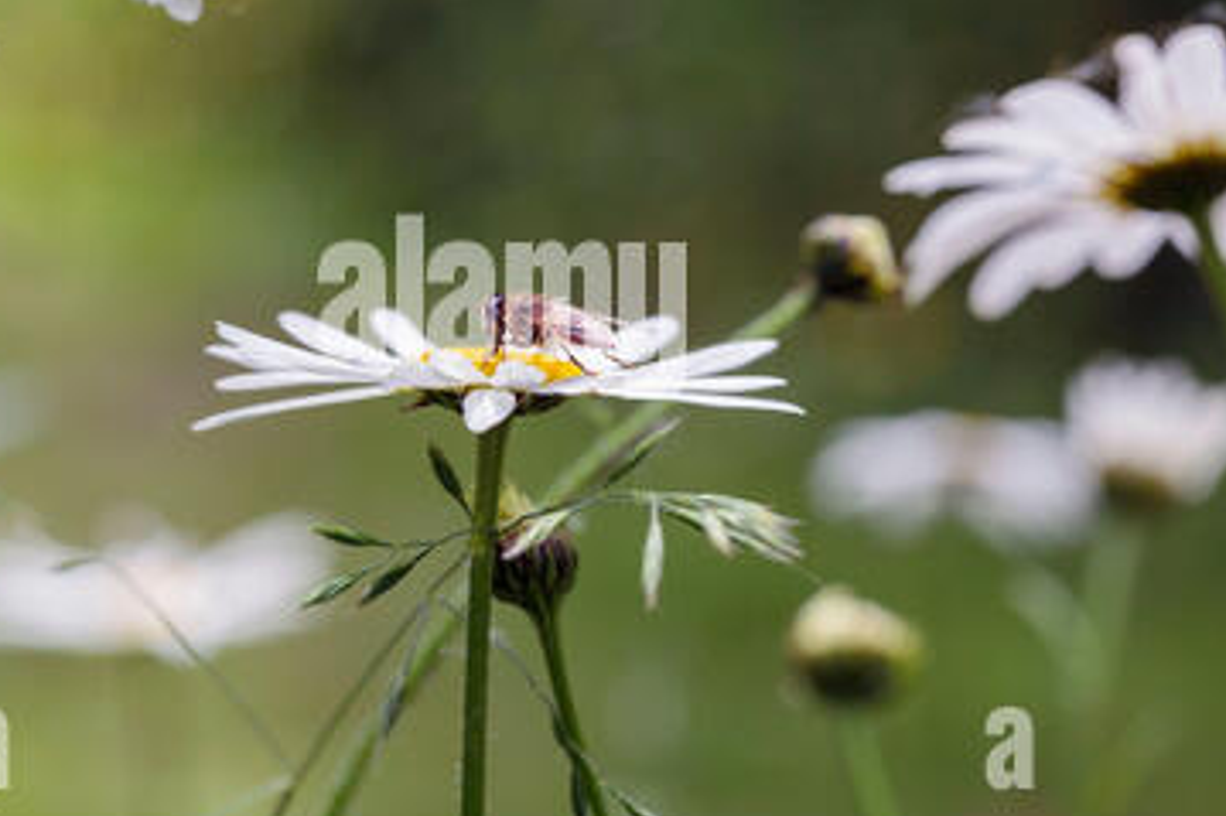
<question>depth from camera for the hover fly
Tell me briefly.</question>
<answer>Approximately 15.2cm.</answer>
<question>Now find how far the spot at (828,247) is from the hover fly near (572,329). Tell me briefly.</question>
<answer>approx 3.3cm</answer>
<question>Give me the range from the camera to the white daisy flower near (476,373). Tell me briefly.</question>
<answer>Around 14.1cm.</answer>
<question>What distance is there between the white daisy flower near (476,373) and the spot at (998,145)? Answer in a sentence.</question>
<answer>They're about 5.0cm apart.</answer>
